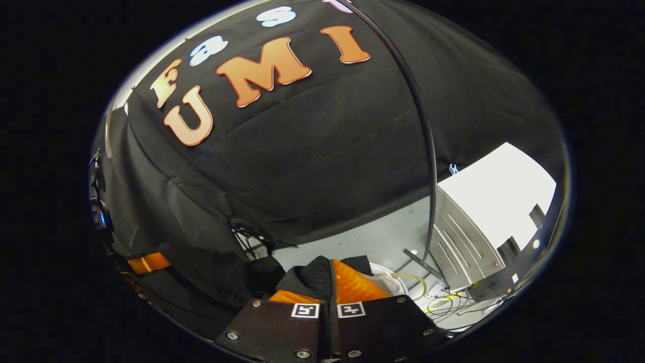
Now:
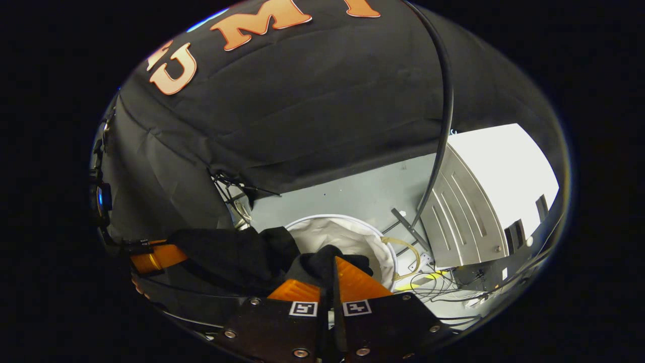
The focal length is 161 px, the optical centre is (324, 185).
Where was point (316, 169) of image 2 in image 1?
[330, 221]
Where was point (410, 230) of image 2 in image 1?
[422, 265]
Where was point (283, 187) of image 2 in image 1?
[300, 239]
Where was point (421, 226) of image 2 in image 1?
[431, 259]
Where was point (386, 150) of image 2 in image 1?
[391, 197]
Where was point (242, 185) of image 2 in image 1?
[261, 238]
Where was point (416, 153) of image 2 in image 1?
[421, 195]
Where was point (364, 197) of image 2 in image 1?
[377, 242]
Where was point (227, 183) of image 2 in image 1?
[247, 235]
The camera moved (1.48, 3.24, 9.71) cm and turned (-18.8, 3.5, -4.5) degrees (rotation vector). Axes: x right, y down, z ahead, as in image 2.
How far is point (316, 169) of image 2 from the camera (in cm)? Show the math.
Same point in image 1: (330, 221)
Lens distortion: small
Without the rotation = (330, 221) rotated by (18.8, -3.5, 4.5) degrees = (319, 168)
Disparity in x = 319 - 316 = 3 px, too small to triangulate
Depth by eye ≈ 97.4 cm
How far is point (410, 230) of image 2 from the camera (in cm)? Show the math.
Same point in image 1: (422, 265)
Lens distortion: too large to triangulate
Depth by eye ≈ 78.7 cm
